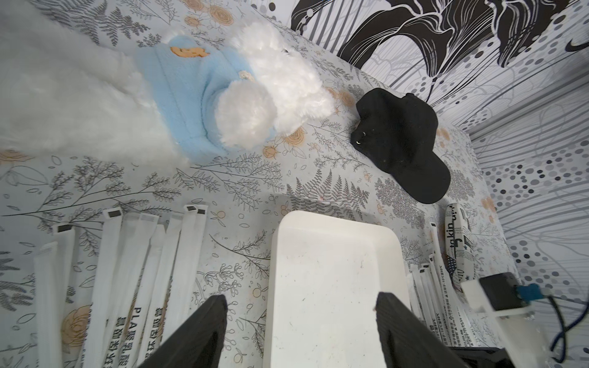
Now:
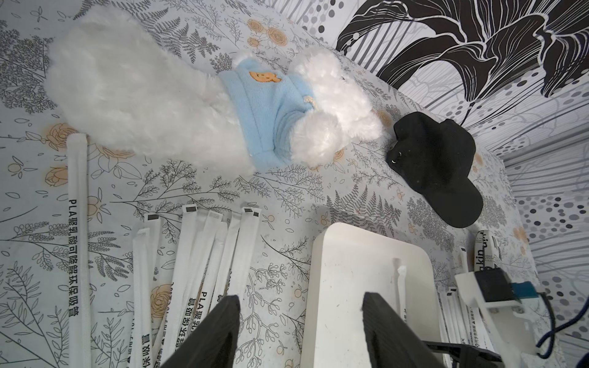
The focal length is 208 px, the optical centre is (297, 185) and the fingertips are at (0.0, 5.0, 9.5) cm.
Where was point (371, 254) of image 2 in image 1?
[339, 240]
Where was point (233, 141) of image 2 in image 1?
[148, 127]
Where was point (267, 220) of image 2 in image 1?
[216, 217]
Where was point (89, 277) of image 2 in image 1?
out of view
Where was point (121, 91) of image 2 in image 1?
out of view
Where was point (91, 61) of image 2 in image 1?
out of view
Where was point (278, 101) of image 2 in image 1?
[204, 77]
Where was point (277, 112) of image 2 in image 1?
[203, 90]
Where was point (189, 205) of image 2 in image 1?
[112, 209]
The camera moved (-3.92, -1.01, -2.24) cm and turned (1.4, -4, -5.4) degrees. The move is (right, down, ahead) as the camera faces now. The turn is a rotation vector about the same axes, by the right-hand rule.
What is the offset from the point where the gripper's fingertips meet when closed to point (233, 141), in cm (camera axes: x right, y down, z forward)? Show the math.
Match in image 1: (148, 127)
Lens distortion: small
Without the rotation = (148, 127) rotated by (-1.4, 4, 5.4) degrees = (175, 123)
Parallax in x = 175 - 233 = -58 px
Pixels from centre = 175 - 297 = -122 px
Depth = (focal length * move right - pixels from centre * move ahead) / parallax = (208 * (-3.92) - (-122) * (-2.24)) / (-58) = (-815.36 - 273.28) / (-58) = -1088.64 / (-58) = 18.8 cm
Right of the camera: about -5.8 cm
Down from the camera: about -3.7 cm
From the fingertips = (right, down, depth) - fingertips = (-5.8, -3.7, 18.8) - (0.0, 5.0, 9.5) = (-5.8, -8.7, 9.3) cm
Between the fingers? no
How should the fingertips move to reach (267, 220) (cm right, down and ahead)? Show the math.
Match in image 1: (216, 217)
Lens distortion: small
Without the rotation = (216, 217) rotated by (-1.4, 4, 5.4) degrees = (229, 214)
Parallax in x = 229 - 267 = -38 px
Pixels from centre = 229 - 297 = -68 px
Depth = (focal length * move right - pixels from centre * move ahead) / parallax = (208 * (-3.92) - (-68) * (-2.24)) / (-38) = (-815.36 - 152.32) / (-38) = -967.68 / (-38) = 25.5 cm
Right of the camera: about -3.8 cm
Down from the camera: about 4.0 cm
From the fingertips = (right, down, depth) - fingertips = (-3.8, 4.0, 25.5) - (0.0, 5.0, 9.5) = (-3.8, -1.0, 16.0) cm
Between the fingers? no
